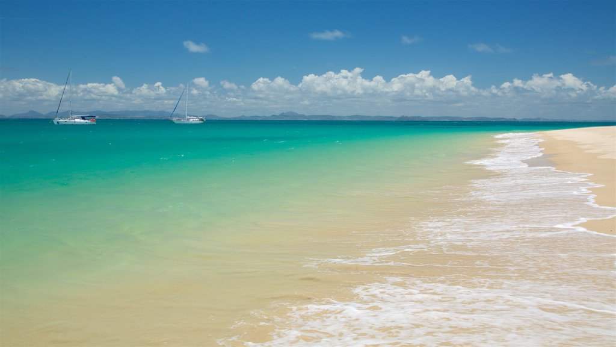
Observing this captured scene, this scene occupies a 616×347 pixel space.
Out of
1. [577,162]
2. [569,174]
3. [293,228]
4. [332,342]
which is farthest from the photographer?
[577,162]

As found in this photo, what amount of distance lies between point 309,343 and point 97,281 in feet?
12.6

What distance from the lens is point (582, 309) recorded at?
15.0 feet

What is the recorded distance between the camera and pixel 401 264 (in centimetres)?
638

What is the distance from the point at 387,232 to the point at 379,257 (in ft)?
5.75

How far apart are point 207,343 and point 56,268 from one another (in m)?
4.23

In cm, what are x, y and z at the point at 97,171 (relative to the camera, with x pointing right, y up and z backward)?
(-1064, 11, -2289)

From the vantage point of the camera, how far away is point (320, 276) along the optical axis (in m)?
6.02

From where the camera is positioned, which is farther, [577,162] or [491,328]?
[577,162]

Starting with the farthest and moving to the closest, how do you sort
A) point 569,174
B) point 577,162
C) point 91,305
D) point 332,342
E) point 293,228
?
point 577,162
point 569,174
point 293,228
point 91,305
point 332,342

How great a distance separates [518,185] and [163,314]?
39.8 feet

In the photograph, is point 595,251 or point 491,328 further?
point 595,251

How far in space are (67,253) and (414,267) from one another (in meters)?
6.03

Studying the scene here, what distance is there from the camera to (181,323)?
4.73 m

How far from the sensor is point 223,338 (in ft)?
14.2

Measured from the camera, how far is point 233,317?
485 centimetres

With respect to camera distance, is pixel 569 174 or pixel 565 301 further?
pixel 569 174

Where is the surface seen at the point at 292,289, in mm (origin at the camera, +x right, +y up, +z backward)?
(-197, -1432, -5594)

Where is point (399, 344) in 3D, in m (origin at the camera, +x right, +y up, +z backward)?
(0.80, -1.50, -3.96)

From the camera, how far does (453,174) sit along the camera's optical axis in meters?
19.1

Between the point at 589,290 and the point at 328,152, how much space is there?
33269 millimetres

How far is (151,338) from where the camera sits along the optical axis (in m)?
4.42

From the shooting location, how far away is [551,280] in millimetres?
5449
